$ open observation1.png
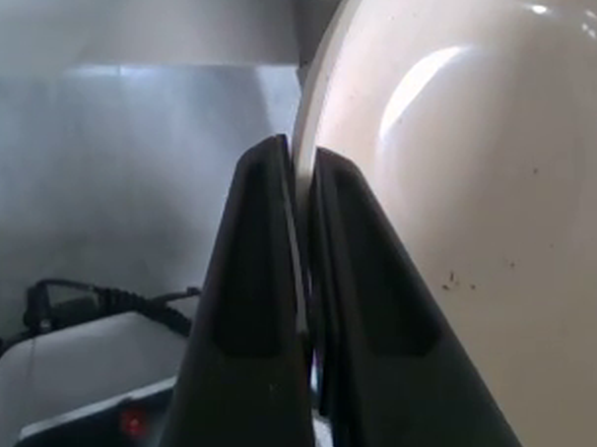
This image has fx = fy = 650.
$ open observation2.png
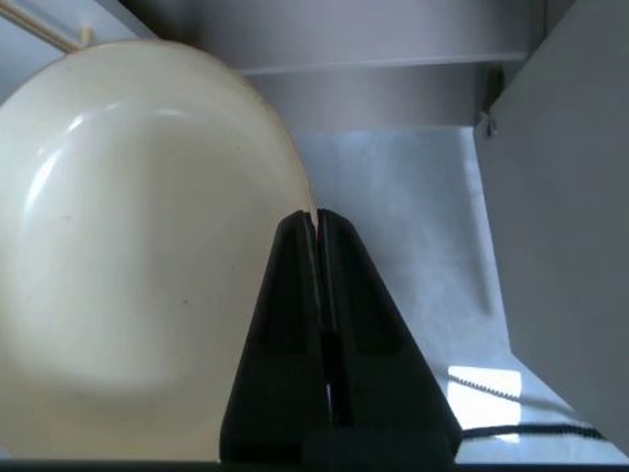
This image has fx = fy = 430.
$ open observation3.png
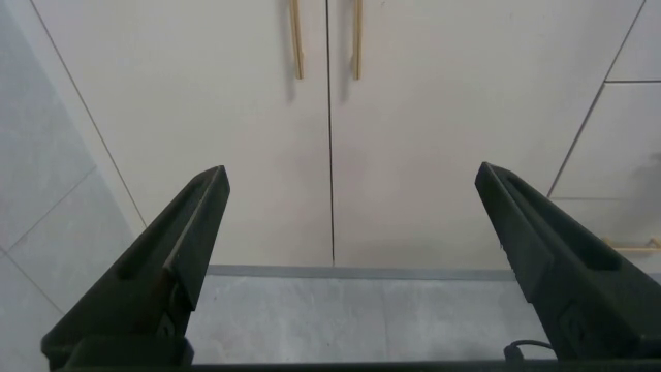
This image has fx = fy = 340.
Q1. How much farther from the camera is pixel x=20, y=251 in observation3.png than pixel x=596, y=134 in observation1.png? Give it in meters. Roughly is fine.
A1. 0.32 m

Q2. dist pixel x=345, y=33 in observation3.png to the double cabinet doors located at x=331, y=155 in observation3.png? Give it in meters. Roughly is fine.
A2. 0.19 m

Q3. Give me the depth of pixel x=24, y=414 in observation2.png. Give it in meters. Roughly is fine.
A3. 0.16 m

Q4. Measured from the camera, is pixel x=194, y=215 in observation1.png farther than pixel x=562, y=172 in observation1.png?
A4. yes

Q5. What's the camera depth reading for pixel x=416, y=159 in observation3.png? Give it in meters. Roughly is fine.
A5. 0.57 m

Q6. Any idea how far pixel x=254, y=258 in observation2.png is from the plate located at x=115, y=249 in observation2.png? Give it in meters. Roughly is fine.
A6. 0.06 m

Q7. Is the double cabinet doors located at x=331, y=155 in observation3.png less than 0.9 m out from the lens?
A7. yes

